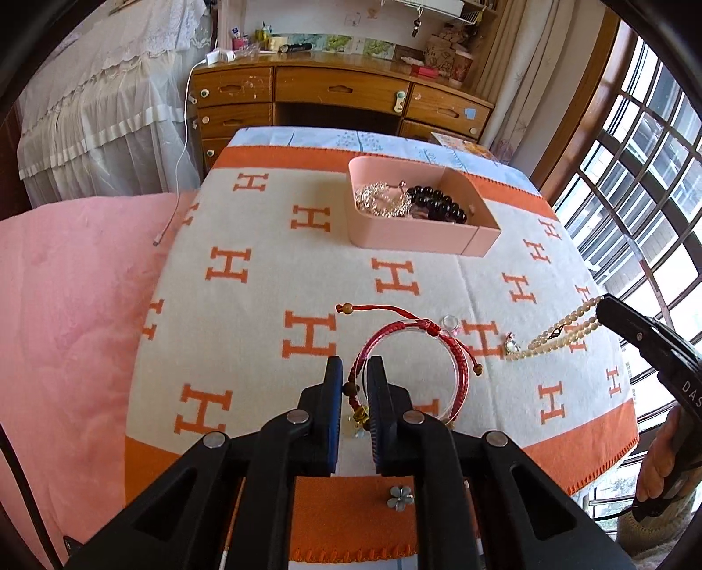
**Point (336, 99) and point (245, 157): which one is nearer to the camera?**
Point (245, 157)

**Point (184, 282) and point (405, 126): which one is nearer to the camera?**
Point (184, 282)

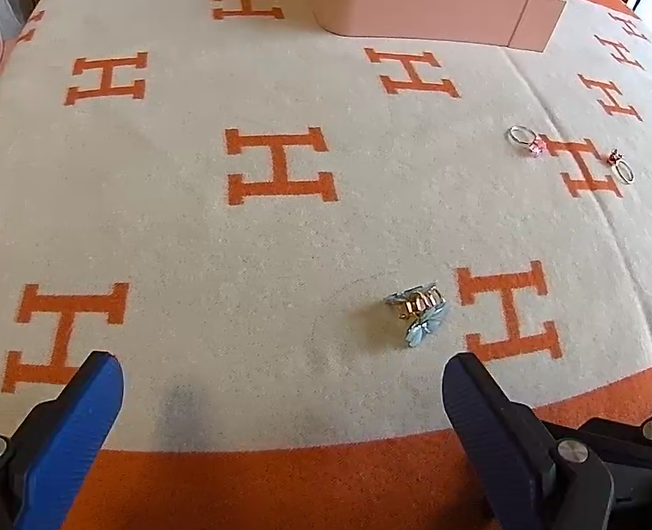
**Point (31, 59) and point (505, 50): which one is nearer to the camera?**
Point (31, 59)

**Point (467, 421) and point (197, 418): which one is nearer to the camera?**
Point (467, 421)

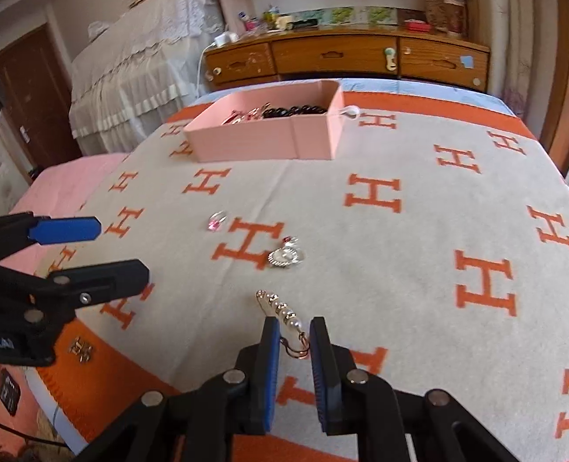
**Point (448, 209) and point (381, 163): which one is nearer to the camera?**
Point (448, 209)

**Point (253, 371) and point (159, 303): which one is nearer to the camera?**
Point (253, 371)

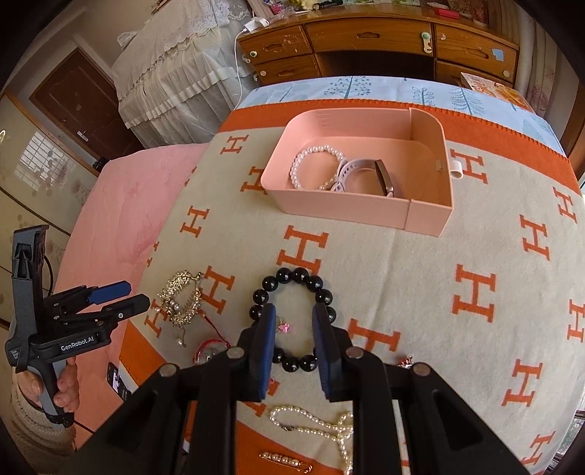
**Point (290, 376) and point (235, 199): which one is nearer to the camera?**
Point (290, 376)

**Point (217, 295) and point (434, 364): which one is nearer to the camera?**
Point (434, 364)

